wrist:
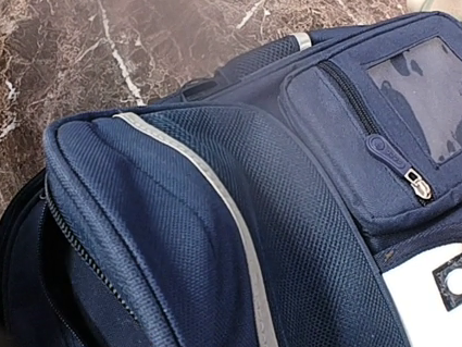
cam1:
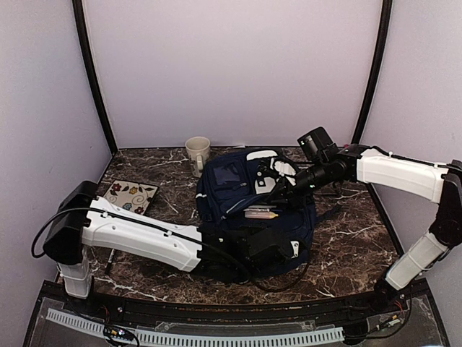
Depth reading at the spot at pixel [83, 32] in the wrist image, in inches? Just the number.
13.9
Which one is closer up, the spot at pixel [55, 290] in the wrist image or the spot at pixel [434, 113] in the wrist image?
spot at pixel [55, 290] in the wrist image
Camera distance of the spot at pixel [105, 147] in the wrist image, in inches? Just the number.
4.5
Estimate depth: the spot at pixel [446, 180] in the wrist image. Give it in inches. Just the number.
7.8
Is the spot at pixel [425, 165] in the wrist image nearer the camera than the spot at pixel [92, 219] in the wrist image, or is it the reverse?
spot at pixel [92, 219] in the wrist image
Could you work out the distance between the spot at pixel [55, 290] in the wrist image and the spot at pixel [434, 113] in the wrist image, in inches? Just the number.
9.8
